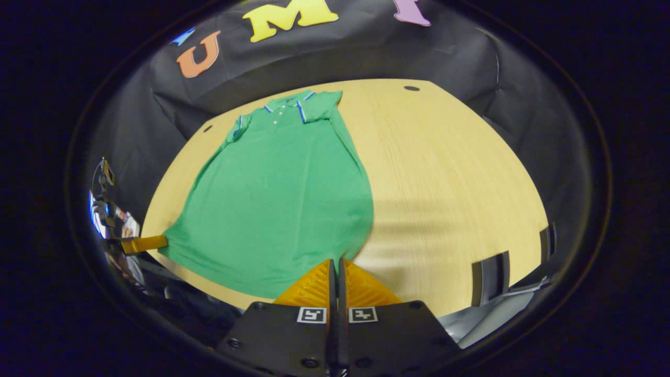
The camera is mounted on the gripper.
[request] Depth of pixel 309,215 from the viewer? Round it.
[reply] Approx. 8 inches
[request] Tell me how far into the scene the shirt at 282,193 sits, measured from the camera. Round it.
[reply] Approx. 10 inches
[request] How far back from the lens is pixel 213,135? Round it.
[reply] Approx. 18 inches
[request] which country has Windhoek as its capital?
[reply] Namibia
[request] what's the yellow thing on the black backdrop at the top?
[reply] It's a cut-out letter M.
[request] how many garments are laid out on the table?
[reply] There is one garment on the table.
[request] Pixel 351,278 is how far from the camera? Round it.
[reply] Approx. 4 inches
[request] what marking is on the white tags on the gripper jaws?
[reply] black and white square marker codes
